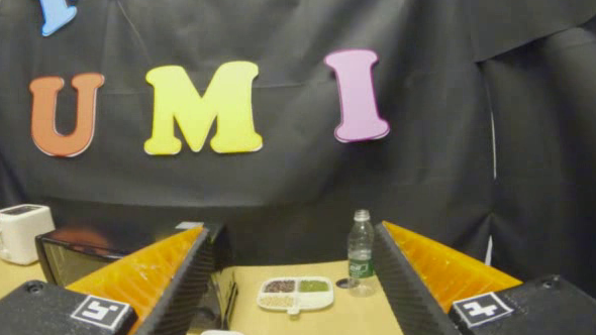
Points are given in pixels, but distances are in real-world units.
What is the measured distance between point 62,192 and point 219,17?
2.825ft

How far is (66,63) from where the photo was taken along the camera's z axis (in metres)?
0.846

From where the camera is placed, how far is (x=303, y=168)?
0.946 meters

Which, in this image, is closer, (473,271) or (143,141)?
(473,271)

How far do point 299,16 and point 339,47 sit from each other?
17.7 centimetres

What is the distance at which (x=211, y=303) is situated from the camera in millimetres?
494

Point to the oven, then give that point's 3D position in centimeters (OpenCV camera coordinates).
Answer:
[73,252], at (-40.2, 20.4, 47.7)

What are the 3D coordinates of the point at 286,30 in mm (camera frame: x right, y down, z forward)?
(-35, -482, 927)

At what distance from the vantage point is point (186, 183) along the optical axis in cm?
93.5

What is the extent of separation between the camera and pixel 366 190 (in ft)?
3.151

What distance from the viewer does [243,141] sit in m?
0.940

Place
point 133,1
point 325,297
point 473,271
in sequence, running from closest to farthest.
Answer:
point 473,271 → point 325,297 → point 133,1

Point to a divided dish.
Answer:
(295, 294)

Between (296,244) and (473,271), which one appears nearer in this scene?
(473,271)

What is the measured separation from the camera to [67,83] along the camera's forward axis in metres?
0.855

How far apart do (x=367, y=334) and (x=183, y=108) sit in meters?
0.832

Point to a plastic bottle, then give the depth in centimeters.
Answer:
[359, 252], 64.7 centimeters

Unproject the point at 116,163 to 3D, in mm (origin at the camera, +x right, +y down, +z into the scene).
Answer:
(-566, 12, 910)

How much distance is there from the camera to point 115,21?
87.3cm

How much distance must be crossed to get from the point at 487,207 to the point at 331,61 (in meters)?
0.758
